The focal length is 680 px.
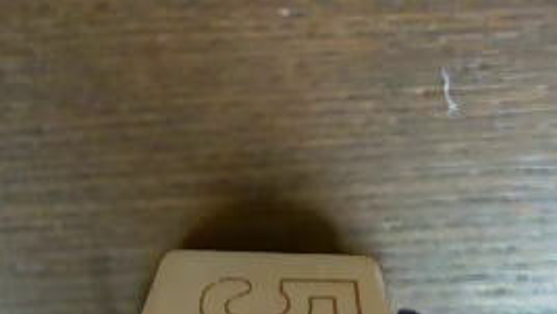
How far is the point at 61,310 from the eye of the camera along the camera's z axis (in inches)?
3.90

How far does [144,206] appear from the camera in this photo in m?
0.096

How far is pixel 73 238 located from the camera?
0.097 m

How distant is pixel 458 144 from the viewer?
98 mm

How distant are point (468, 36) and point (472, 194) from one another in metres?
0.023

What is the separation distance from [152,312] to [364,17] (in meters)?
0.048

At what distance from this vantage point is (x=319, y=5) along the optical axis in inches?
3.61

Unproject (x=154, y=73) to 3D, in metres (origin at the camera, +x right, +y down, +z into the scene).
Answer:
(-0.017, -0.011, 0.092)

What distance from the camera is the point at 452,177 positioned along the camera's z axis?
99 mm

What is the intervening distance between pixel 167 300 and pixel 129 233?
0.046 ft

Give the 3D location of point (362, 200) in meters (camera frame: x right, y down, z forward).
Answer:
(0.012, 0.006, 0.099)

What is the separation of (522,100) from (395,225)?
25mm

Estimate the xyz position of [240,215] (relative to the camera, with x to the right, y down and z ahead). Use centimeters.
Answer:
(-0.6, 0.8, 9.8)

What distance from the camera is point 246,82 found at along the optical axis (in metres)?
0.093

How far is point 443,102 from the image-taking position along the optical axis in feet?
0.316

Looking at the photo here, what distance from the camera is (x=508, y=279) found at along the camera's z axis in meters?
0.104
